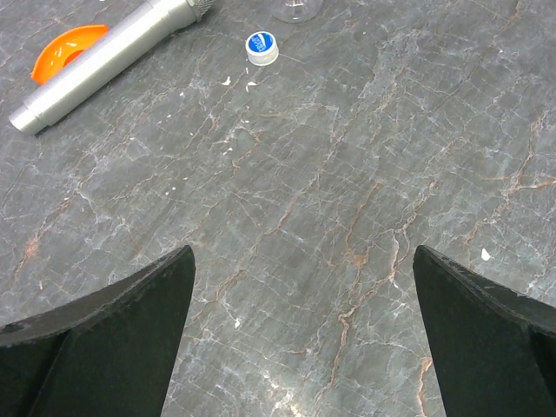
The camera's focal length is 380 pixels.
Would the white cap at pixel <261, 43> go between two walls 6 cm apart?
Yes.
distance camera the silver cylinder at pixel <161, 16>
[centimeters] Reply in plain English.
From the lens, the silver cylinder at pixel <161, 16> is about 36.3 cm away.
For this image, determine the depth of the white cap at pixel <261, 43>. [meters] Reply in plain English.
From the viewpoint of this photo, the white cap at pixel <261, 43> is 0.358 m away.
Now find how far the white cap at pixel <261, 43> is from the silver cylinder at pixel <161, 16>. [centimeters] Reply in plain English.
Taking depth into account, the silver cylinder at pixel <161, 16> and the white cap at pixel <261, 43> are 10.2 cm apart.
